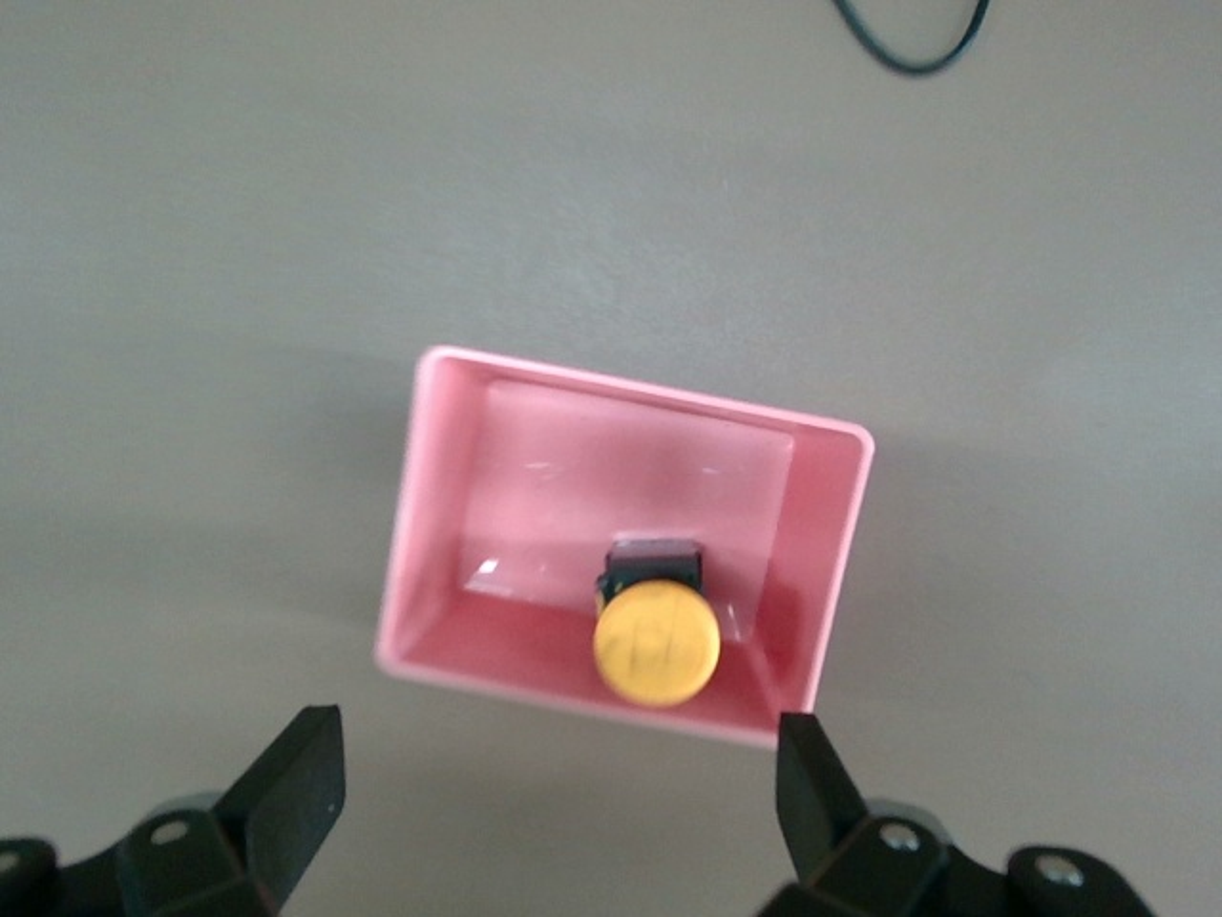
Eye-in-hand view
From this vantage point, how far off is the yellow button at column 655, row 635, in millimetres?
228 mm
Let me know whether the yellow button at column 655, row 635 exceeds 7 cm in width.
no
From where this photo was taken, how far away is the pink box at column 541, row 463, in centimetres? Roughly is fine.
30 cm
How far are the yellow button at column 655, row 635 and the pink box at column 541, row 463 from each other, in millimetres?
99 mm
